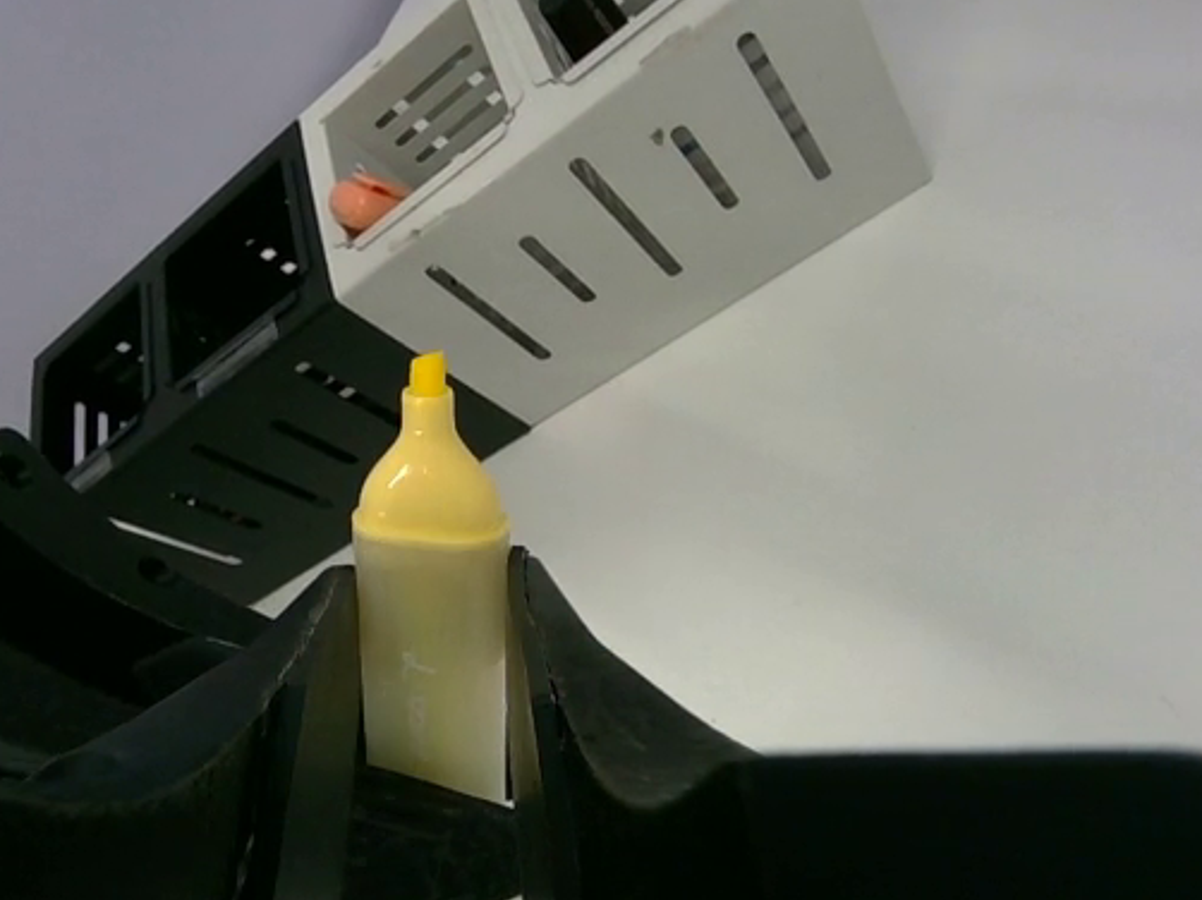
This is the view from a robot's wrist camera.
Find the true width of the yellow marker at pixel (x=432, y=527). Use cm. 2.2 centimeters
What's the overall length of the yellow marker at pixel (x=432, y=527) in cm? 6.5 centimeters
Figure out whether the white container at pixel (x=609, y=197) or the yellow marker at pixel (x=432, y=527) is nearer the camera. The yellow marker
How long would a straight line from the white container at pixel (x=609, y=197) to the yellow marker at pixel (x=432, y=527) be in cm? 21.8 centimeters
